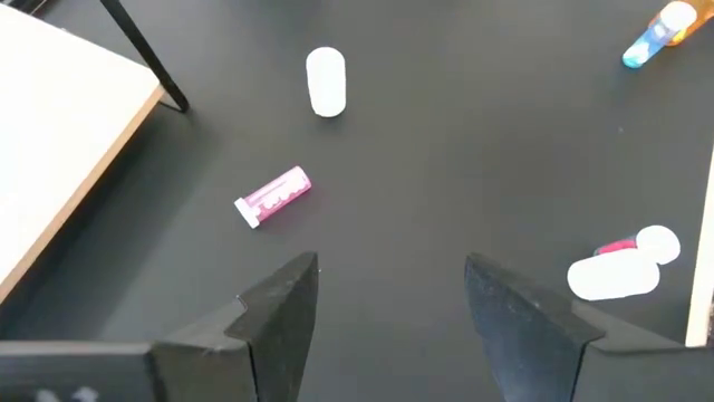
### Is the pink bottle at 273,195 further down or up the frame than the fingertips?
up

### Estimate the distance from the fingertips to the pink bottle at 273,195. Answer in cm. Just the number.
21.5

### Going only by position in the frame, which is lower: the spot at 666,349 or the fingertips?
the spot at 666,349

